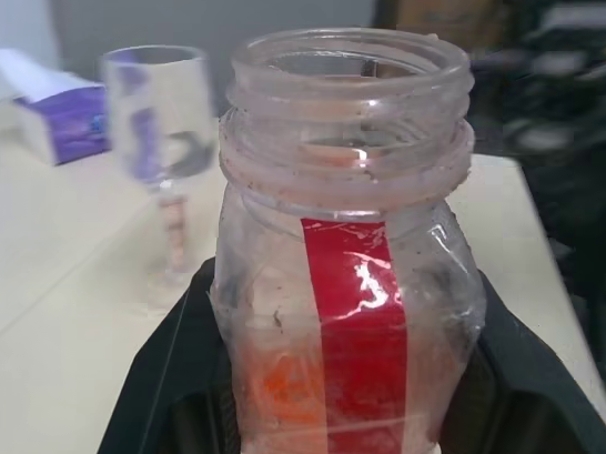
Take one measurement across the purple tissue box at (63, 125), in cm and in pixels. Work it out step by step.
Actual size ≈ 7.5 cm
Endpoints: (58, 95), (69, 161)
Apparent size = √((69 - 58)² + (161 - 95)²) = 67 px
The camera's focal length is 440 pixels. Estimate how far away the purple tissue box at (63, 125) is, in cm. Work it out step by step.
Depth = focal length × actual size / apparent size = 440 × 7.5 / 67 = 49.3 cm
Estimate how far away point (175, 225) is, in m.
0.30
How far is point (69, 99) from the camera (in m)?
0.50
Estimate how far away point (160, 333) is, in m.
0.07
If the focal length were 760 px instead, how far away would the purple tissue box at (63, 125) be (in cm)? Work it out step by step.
Depth = focal length × actual size / apparent size = 760 × 7.5 / 67 = 85.1 cm
